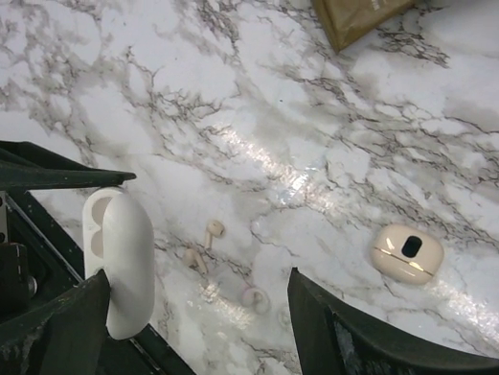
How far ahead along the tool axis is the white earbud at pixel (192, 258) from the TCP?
I'd say 14.9 cm.

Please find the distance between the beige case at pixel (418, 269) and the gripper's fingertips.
The fingertips are 23.6 cm from the beige case.

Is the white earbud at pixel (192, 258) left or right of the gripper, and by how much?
About 1.4 cm to the left.

